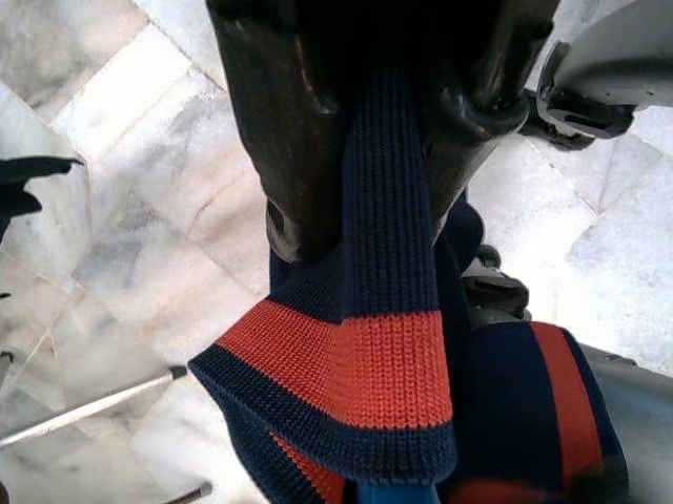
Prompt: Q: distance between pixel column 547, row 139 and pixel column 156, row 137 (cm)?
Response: Best guess: 71.0 cm.

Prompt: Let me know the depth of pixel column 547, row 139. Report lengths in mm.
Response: Close to 687 mm.

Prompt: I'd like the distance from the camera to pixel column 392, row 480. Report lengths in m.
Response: About 0.055 m from the camera.

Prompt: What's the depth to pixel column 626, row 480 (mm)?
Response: Roughly 123 mm from the viewpoint.

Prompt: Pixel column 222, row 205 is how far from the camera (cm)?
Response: That's 83.4 cm.

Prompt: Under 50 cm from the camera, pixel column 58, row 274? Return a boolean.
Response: false

